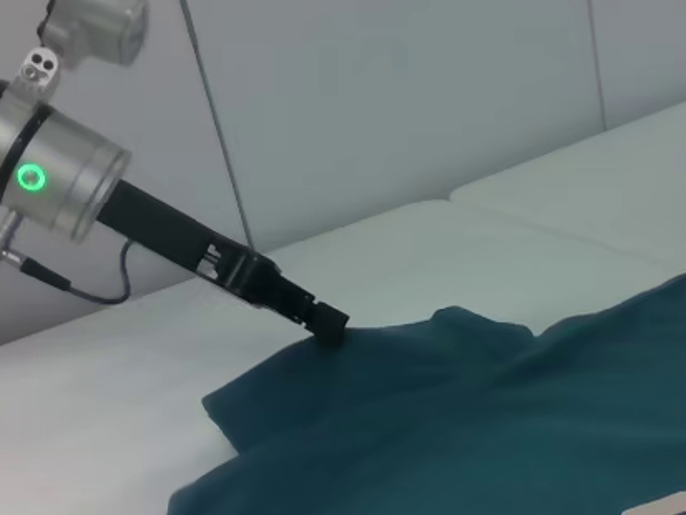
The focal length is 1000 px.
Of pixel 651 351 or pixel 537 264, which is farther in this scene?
pixel 537 264

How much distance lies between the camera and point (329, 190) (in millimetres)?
917

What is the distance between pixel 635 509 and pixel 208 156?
55.2 cm

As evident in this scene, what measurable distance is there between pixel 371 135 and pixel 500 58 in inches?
5.79

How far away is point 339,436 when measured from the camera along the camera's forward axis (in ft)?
1.724

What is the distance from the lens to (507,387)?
0.536 meters

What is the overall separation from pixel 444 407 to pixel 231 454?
0.121 m

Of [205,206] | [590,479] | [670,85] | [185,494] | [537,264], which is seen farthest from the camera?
[670,85]

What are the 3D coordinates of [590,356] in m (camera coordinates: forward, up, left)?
(0.551, -0.055, -0.137)

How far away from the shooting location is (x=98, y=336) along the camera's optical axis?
787 mm

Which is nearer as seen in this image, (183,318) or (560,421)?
(560,421)

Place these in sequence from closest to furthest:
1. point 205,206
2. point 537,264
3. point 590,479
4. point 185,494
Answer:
point 590,479, point 185,494, point 537,264, point 205,206

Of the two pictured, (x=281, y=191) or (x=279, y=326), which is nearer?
(x=279, y=326)

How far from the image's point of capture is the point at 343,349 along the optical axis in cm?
60.2

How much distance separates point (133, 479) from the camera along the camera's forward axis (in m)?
0.556

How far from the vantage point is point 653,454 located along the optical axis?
446 millimetres

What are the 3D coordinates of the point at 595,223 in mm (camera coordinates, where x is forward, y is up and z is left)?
(759, 26, -193)

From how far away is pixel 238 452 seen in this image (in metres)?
0.549

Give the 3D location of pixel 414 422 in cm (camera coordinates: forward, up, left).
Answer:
(52.3, -8.7, -3.7)

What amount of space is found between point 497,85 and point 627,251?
1.020 feet

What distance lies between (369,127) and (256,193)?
119 millimetres

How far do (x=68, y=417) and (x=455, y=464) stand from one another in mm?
288

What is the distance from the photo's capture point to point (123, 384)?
68.4cm
